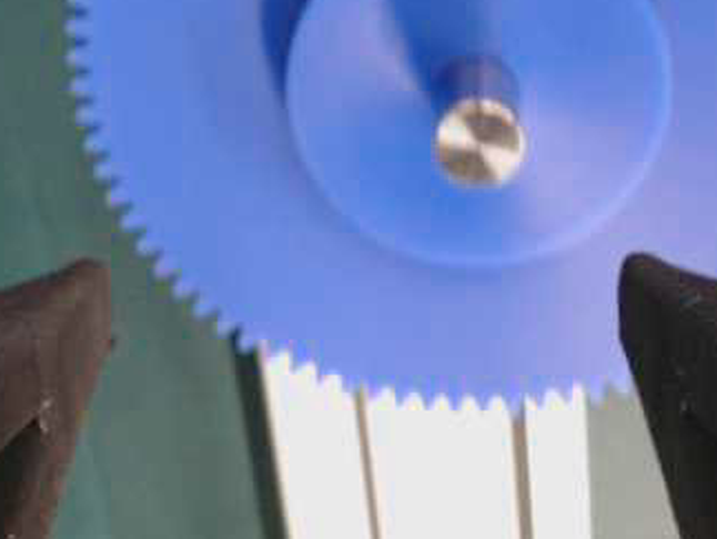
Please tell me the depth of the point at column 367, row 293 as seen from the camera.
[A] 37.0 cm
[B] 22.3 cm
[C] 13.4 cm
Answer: B
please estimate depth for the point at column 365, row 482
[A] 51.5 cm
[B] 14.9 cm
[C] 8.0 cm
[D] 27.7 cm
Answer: D
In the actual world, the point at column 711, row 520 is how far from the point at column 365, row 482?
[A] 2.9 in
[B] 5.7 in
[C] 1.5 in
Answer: B
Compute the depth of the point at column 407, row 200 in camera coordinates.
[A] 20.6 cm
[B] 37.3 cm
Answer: A
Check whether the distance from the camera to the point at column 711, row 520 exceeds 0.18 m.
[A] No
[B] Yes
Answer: A
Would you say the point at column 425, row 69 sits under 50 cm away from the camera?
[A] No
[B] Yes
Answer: B
